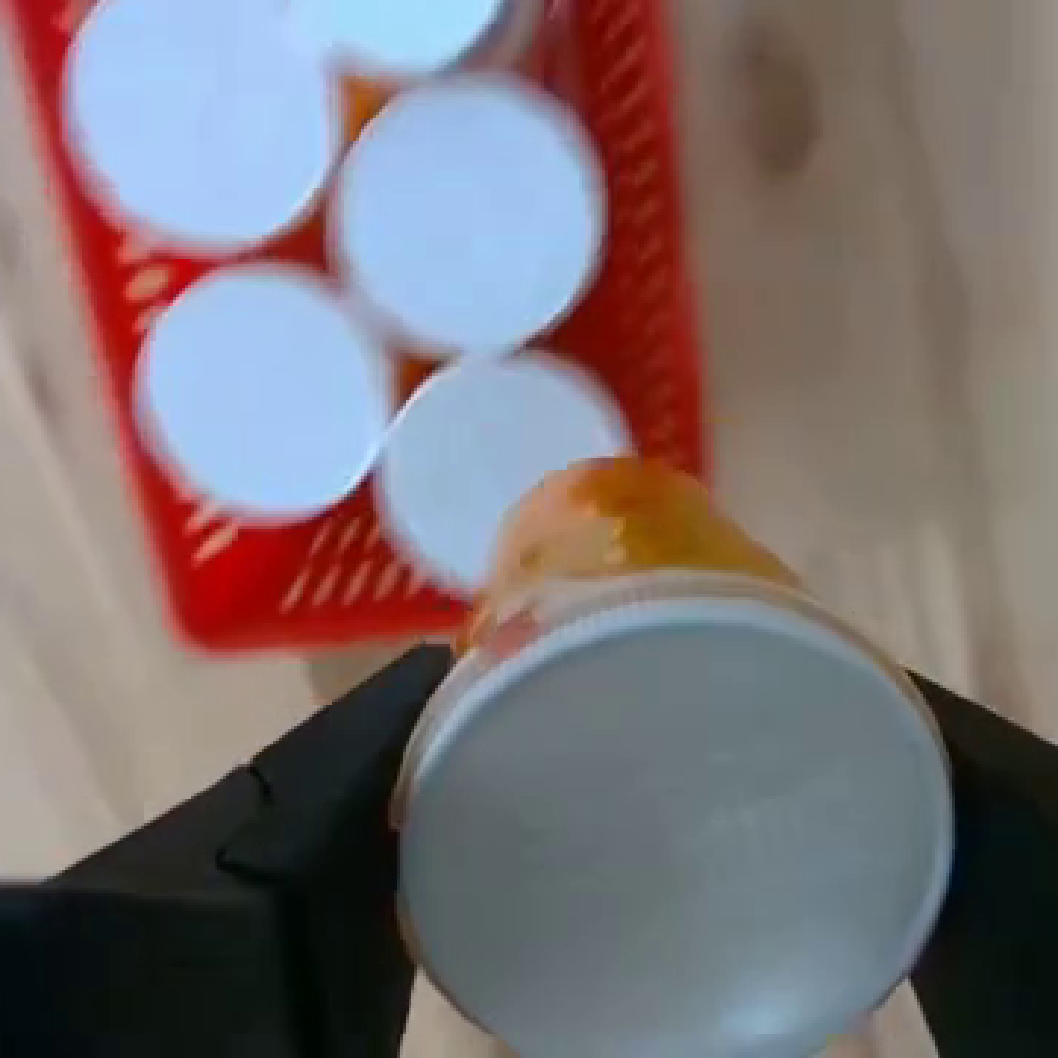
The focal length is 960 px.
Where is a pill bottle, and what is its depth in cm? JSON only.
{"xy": [662, 789], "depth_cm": 7.4}
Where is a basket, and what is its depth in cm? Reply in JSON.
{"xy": [642, 265], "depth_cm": 18.0}
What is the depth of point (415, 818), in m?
0.073
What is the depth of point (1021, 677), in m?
0.256
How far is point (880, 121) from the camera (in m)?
0.216
